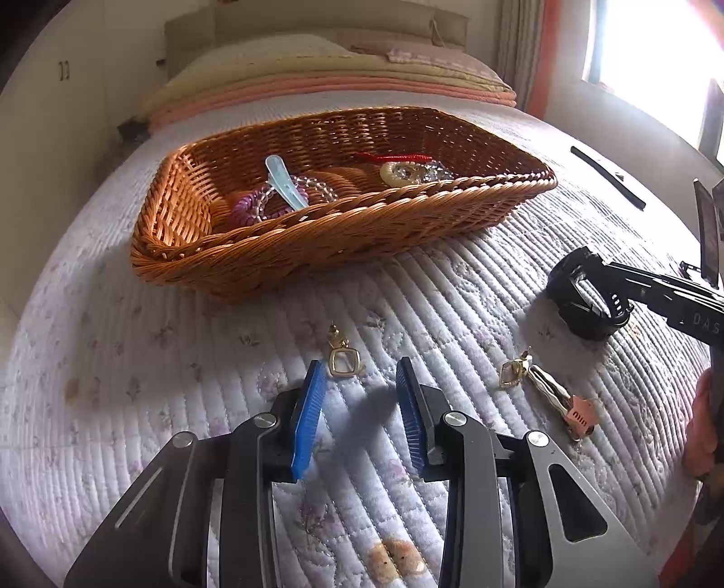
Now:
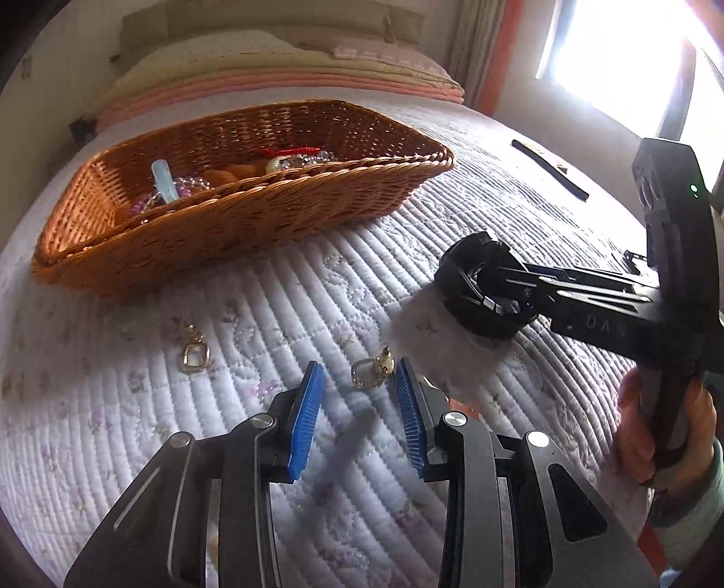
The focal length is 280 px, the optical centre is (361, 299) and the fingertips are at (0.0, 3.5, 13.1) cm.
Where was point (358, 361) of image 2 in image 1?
[504, 363]
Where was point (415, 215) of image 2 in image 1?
[515, 226]
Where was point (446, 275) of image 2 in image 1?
[560, 286]
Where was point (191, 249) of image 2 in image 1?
[328, 253]
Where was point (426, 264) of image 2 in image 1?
[535, 274]
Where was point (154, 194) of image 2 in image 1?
[266, 191]
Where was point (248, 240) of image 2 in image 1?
[379, 245]
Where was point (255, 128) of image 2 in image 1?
[354, 131]
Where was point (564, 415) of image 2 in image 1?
[644, 412]
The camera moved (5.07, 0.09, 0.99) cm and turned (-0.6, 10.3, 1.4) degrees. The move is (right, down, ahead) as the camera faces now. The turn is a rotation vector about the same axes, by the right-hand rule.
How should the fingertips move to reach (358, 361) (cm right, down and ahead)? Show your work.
Same point in image 1: (504, 363)
Lens distortion: too large to triangulate
Depth ≈ 13.4 cm
Right of the camera = (x - centre x) * depth / focal length = (358 - 361) * 13.4 / 280 = -0.1 cm
Down from the camera = (y - centre y) * depth / focal length = (361 - 299) * 13.4 / 280 = 3.0 cm
Offset = (right, down, depth) - fingertips = (-0.1, 3.0, 13.4) - (0.0, 3.5, 13.1) = (-0.1, -0.5, 0.3) cm
Between the fingers? yes
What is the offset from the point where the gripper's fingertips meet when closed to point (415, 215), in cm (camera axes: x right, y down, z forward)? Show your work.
Same point in image 1: (515, 226)
Lens distortion: too large to triangulate
Depth ≈ 23.4 cm
Right of the camera ≈ 4.7 cm
Down from the camera ≈ -7.4 cm
Offset = (right, down, depth) - fingertips = (4.7, -7.4, 23.4) - (0.0, 3.5, 13.1) = (4.7, -10.9, 10.3) cm
Between the fingers? no
